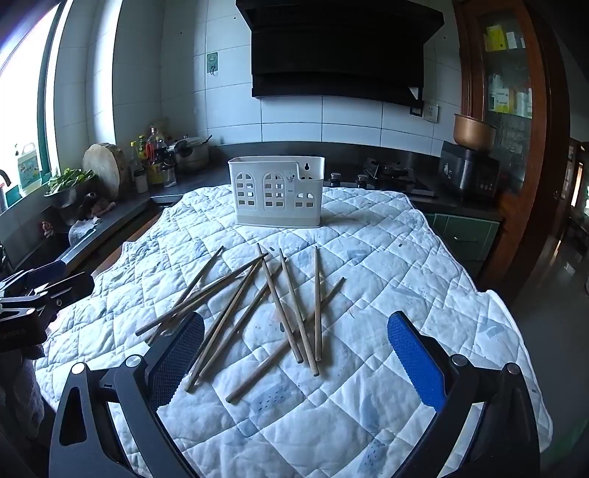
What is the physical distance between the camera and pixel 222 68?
3.016 ft

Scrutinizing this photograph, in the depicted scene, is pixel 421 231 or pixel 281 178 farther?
pixel 421 231

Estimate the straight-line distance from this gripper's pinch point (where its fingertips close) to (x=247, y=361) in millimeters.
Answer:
139

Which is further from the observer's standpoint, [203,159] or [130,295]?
[203,159]

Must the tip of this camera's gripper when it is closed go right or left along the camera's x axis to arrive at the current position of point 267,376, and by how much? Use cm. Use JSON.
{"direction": "left", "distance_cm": 2.9}

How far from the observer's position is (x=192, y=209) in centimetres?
58.9

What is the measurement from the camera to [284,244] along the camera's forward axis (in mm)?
427

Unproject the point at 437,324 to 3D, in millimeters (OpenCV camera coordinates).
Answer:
(195, 101, 251)

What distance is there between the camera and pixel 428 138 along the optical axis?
3.364ft

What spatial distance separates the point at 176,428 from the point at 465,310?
15.62 inches

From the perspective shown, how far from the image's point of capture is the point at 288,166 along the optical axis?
1.358 ft

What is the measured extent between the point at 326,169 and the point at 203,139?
0.679 metres

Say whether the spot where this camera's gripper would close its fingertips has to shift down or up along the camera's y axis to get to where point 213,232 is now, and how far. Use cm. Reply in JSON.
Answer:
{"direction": "up", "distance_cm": 7.6}

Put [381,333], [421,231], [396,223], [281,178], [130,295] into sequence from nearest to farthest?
[381,333], [130,295], [281,178], [421,231], [396,223]

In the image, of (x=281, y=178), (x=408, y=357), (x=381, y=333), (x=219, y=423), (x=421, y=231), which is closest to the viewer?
(x=408, y=357)

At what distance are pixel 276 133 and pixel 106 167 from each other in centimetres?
89.3

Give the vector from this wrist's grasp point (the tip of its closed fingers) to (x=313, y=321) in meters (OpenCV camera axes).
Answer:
(0.024, 0.053, 0.147)

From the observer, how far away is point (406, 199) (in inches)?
25.61

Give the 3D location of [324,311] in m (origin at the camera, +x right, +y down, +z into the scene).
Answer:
(0.040, 0.080, 0.291)

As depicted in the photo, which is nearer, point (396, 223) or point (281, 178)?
point (281, 178)

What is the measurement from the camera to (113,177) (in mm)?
702

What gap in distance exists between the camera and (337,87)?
0.904 meters

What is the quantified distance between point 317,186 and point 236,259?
8.28 inches

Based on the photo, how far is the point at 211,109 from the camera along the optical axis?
106.0 centimetres

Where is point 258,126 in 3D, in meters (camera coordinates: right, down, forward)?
(-0.196, -0.688, 1.115)

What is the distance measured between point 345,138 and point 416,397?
47.93 inches

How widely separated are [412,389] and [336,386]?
8.5cm
